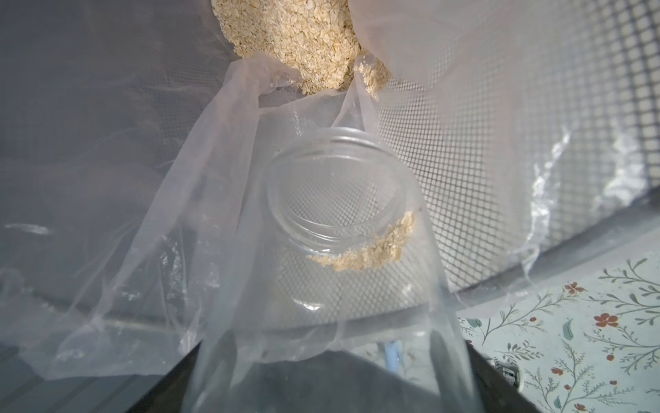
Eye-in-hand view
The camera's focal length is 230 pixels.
Prompt: Tell me how far into the scene the spot at pixel 522,351 sits, measured from the camera. Use centimeters.
Response: 34.4 centimeters.

Prompt: Could you estimate how far the spot at pixel 541,367 is from the camera, in centimeters?
Response: 33.7 centimeters.

Prompt: How far does the spot at pixel 599,379 lie from the point of view of this shot, in centimeters?
Response: 30.5 centimeters.

Prompt: I want to know how far the spot at pixel 344,30 is from the camera. Use centimeters.
Response: 23.7 centimeters.

Prompt: As seen in the photo, which lies farther from the camera: the spot at pixel 290,61 or the spot at pixel 541,366?
Response: The spot at pixel 541,366.

